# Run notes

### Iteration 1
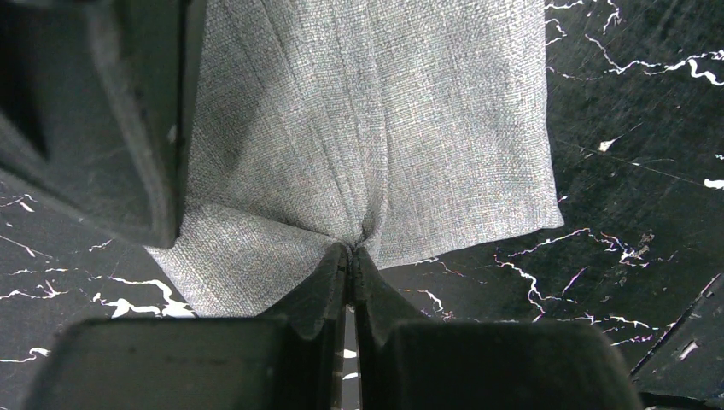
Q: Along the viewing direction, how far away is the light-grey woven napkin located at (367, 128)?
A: About 5.2 inches.
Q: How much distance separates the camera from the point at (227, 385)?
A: About 1.2 inches.

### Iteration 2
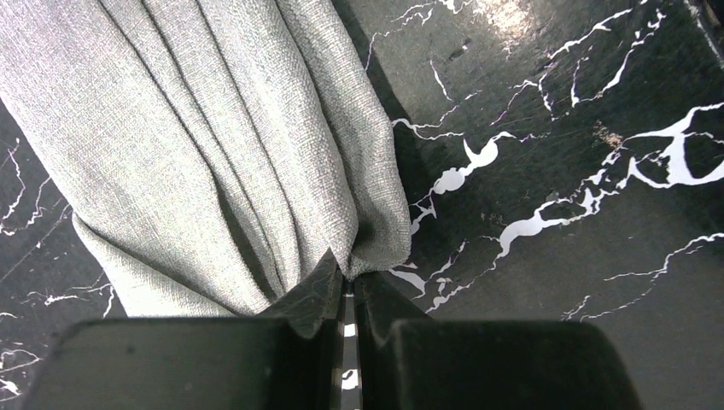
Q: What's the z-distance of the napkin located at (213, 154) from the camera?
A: About 6.2 inches.
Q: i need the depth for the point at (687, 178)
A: About 5.0 inches.
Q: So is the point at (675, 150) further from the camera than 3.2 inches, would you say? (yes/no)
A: Yes.
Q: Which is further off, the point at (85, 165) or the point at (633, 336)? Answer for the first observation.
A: The point at (633, 336).
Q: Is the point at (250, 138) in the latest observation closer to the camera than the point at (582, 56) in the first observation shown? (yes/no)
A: No.
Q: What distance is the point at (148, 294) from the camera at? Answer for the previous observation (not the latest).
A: About 6.4 inches.
